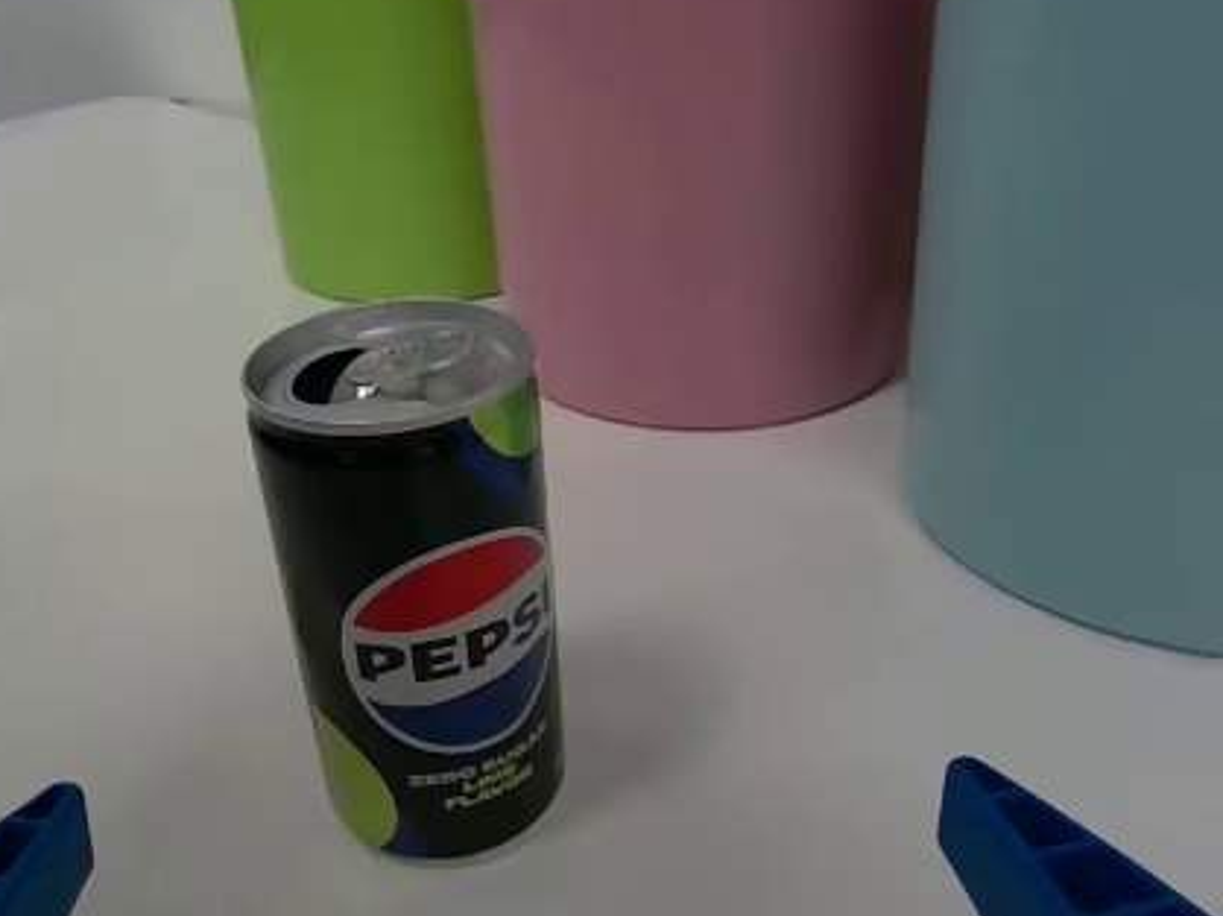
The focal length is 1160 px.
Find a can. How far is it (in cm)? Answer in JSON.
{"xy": [402, 487], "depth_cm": 18.8}
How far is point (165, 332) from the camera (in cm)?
49.6
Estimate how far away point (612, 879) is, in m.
0.23
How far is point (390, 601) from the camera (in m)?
0.20
